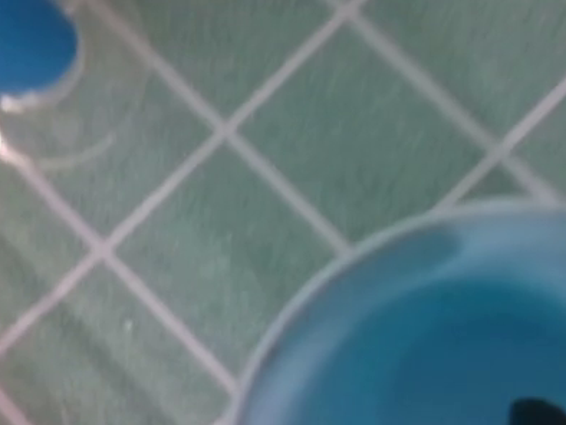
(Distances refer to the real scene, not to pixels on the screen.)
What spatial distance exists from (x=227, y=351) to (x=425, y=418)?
0.166 ft

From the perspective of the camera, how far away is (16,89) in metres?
0.195

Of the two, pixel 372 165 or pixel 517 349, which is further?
pixel 372 165

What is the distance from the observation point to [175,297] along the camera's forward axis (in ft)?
0.687

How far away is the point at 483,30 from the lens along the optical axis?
0.205 m

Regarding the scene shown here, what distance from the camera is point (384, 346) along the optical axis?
0.601 ft

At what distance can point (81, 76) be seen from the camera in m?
0.219

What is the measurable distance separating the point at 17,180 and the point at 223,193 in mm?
51

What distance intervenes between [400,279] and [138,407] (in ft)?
0.235

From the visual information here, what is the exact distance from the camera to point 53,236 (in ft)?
0.709

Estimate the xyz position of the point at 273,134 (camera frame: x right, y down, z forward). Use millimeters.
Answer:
(-2, -19, 210)

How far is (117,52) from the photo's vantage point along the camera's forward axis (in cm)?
21.9

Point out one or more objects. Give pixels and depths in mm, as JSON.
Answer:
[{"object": "cup", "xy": [367, 411], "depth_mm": 183}]

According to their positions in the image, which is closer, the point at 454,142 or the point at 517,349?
the point at 517,349

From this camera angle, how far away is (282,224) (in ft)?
0.680

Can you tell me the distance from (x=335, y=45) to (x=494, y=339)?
80 mm

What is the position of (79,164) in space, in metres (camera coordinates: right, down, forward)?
(-0.049, -0.012, 0.217)
